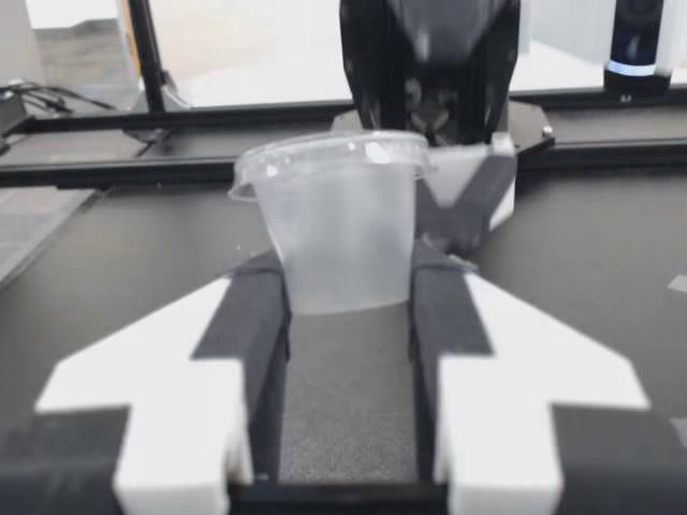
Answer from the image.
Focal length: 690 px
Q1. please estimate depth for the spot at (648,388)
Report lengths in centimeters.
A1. 34.7cm

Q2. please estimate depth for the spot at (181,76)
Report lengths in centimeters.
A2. 94.8cm

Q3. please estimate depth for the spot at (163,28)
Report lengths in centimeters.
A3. 92.2cm

